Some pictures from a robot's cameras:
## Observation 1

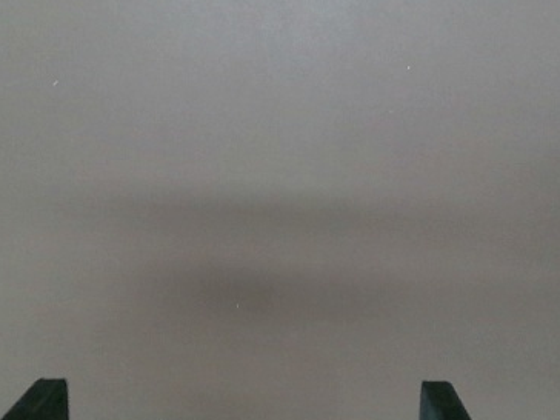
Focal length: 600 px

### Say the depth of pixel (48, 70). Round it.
56 cm

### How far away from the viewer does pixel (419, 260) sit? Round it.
59 cm

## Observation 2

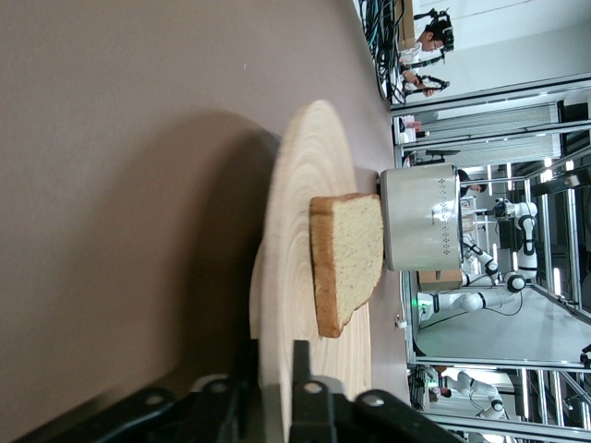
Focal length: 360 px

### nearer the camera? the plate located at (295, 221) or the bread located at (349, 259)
the plate

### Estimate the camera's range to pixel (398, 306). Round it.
114 cm

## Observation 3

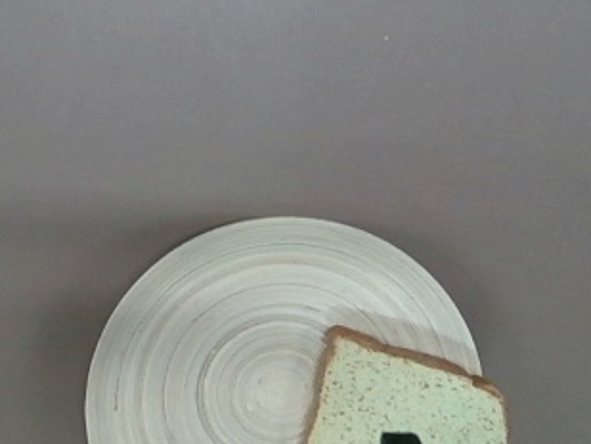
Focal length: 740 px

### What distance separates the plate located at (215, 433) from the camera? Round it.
60 cm

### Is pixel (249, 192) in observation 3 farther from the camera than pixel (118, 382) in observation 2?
yes

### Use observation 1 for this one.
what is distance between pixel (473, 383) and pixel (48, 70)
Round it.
52 cm

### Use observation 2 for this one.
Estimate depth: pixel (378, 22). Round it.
95 cm

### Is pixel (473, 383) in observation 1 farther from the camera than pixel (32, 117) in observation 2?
yes

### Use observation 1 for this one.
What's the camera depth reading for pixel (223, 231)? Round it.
59 cm

